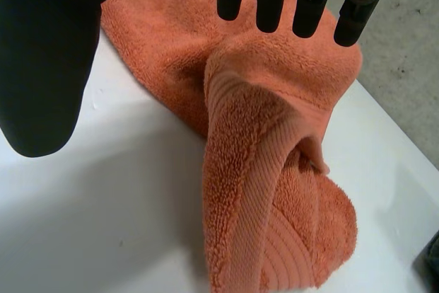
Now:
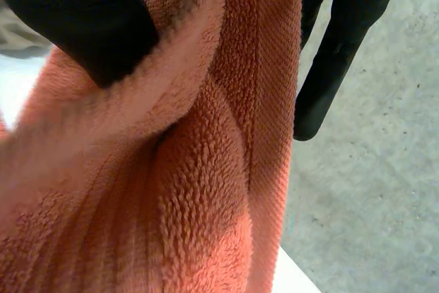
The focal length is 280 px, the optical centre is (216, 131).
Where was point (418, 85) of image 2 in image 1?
out of view
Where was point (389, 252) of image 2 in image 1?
out of view
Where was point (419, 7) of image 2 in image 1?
out of view
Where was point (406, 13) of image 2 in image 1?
out of view
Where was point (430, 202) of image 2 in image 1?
out of view
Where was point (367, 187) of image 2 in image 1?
out of view
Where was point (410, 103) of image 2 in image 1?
out of view
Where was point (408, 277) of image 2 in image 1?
out of view
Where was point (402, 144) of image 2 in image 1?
out of view
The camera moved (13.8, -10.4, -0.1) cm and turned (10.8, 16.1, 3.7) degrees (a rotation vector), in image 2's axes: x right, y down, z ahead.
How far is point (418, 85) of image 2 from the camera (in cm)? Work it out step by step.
In image 1: out of view, so can't triangulate
Estimated depth ≈ 53.0 cm
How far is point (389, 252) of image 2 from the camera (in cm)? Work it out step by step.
In image 1: out of view, so can't triangulate
Estimated depth ≈ 56.9 cm
